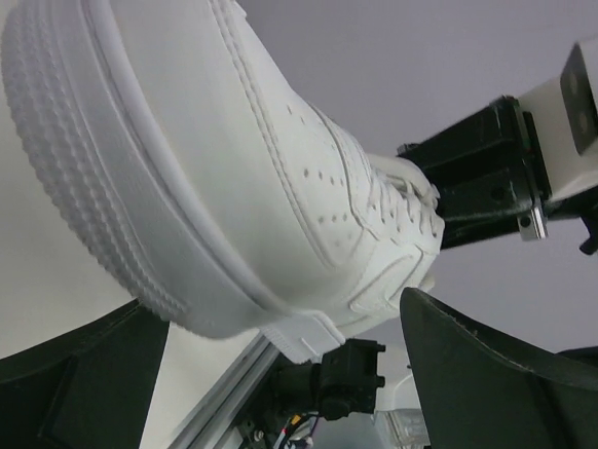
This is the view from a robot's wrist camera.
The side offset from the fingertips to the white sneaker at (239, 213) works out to 11 mm left.
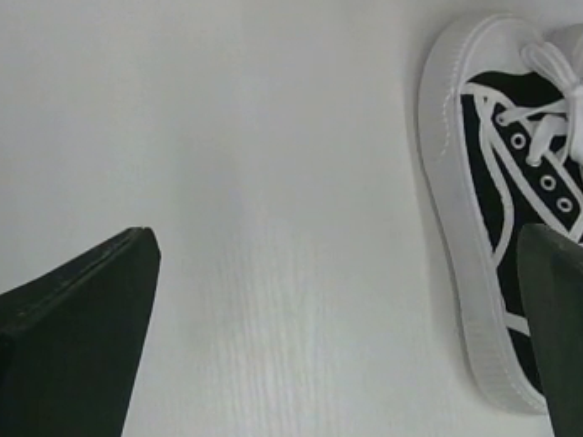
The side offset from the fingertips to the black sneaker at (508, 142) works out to 99 mm right.
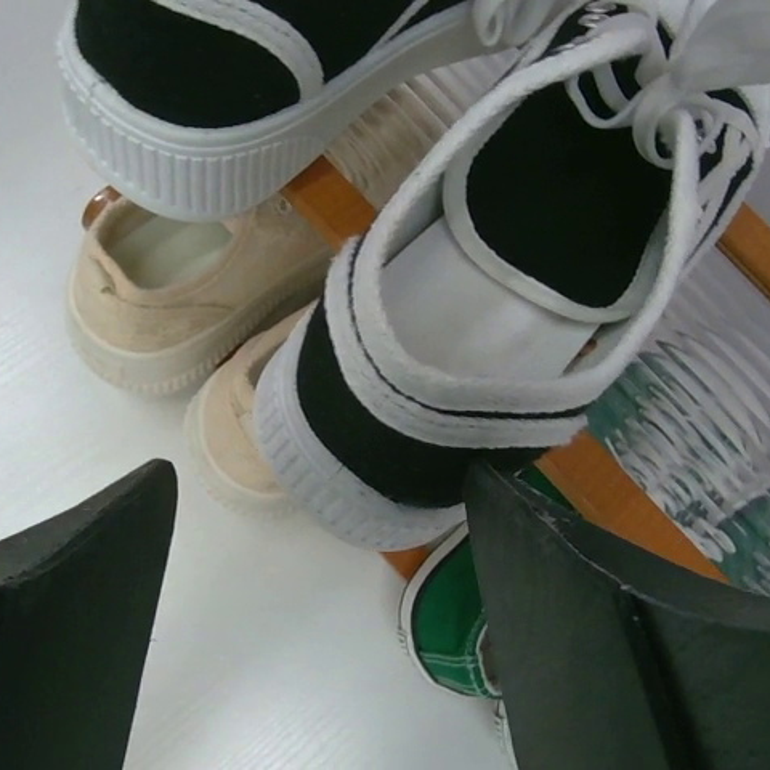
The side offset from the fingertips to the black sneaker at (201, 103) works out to 33 mm left.
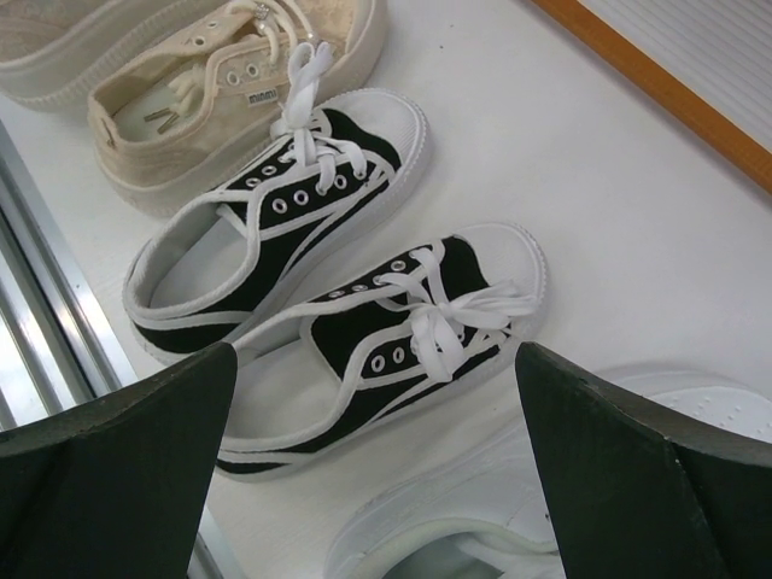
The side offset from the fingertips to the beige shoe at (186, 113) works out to 125 mm left.
